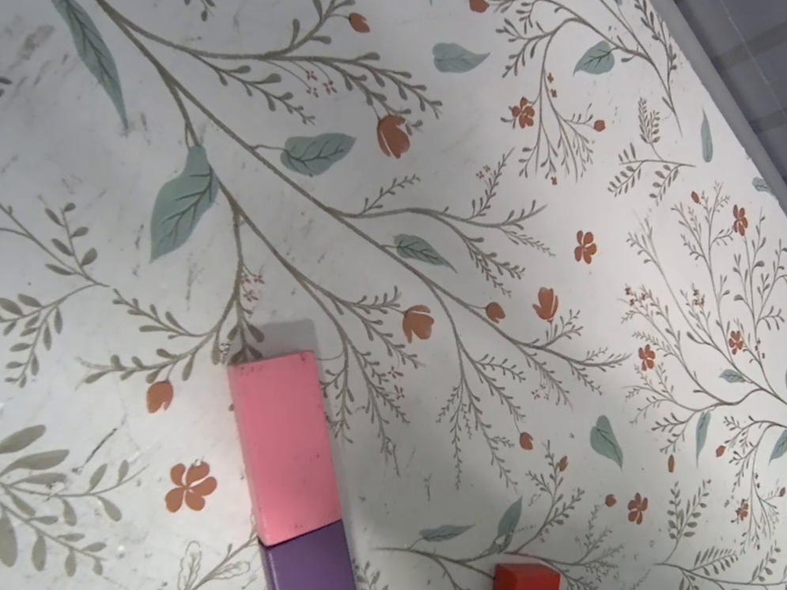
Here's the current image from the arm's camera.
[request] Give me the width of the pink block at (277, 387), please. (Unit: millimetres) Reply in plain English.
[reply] Edge to edge, the pink block at (277, 387) spans 29 mm.
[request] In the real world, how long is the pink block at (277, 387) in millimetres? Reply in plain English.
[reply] At its longest, the pink block at (277, 387) measures roughly 59 mm.
